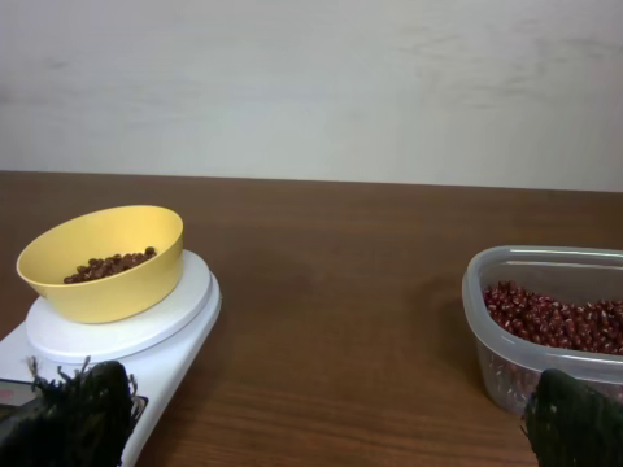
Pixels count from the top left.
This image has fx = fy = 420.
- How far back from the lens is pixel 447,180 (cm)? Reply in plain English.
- Measured from the camera, pixel 447,180 is 59.8 cm away.
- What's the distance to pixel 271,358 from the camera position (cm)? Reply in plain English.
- The range from the camera to pixel 271,358 is 33.4 cm.
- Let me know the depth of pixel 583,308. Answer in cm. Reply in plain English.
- Pixel 583,308 appears at a camera distance of 30.7 cm.
